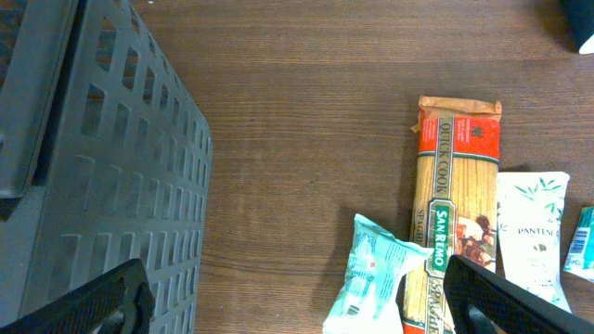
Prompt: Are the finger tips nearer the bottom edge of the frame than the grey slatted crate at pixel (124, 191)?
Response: Yes.

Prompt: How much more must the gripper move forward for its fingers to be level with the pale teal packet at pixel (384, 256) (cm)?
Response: 16.6 cm.

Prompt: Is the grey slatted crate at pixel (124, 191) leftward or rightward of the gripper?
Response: Left.

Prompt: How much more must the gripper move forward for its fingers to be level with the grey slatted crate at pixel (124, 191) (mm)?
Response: 86 mm.

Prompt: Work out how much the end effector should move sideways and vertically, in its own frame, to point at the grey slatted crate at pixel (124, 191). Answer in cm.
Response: Left 10.4 cm; down 2.1 cm.

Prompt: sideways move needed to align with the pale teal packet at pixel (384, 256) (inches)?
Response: Right 3.5 in.

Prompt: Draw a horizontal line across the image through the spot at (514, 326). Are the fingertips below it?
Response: No.

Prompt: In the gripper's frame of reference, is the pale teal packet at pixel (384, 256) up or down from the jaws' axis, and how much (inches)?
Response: Down 5.7 in.

